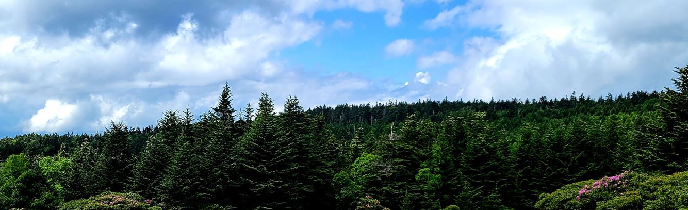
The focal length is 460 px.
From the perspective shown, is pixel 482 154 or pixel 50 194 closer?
pixel 50 194

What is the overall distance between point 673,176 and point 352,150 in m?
43.2

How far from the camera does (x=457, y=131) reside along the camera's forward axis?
175 ft

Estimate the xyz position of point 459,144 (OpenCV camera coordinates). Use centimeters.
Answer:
(1293, 448, 5272)

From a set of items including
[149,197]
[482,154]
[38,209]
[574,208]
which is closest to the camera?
[574,208]

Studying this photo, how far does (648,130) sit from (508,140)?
17332 millimetres

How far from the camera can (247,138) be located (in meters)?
40.9

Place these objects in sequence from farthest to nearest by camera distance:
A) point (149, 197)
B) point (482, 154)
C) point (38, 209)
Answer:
point (482, 154) > point (149, 197) > point (38, 209)

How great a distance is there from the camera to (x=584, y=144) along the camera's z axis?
185 feet

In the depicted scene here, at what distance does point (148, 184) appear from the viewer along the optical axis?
43.8m

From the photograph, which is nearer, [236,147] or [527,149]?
[236,147]

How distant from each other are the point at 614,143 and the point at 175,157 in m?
51.4

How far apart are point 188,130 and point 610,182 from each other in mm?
44511

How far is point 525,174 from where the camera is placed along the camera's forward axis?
55.3m

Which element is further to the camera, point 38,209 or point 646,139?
point 646,139

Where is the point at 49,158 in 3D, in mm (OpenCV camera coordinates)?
(-46572, 8409, 72150)

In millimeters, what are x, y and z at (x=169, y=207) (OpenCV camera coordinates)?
(-14515, 8535, 38307)

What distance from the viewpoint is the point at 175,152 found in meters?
42.8

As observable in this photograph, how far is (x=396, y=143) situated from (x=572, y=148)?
72.2 feet

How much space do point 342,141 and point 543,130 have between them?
30196 mm

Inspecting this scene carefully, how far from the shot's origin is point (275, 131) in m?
41.6

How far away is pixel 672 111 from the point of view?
1468 inches

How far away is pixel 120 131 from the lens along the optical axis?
1994 inches
